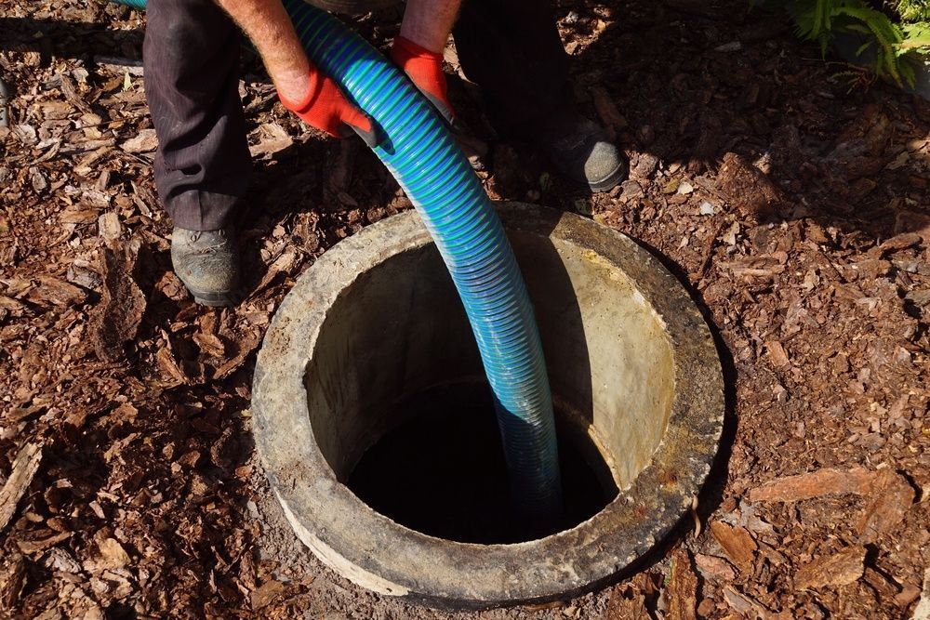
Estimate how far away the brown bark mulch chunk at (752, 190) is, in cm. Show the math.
Edge pixels: (719, 164), (779, 205)
True size ≈ 27.0 cm
Size in the image = √((779 - 719)² + (205 - 164)²) = 73 px
Focal length ≈ 800 px
Distance from the camera = focal length · true size / size in the image = 800 · 27.0 / 73 = 295.9 cm
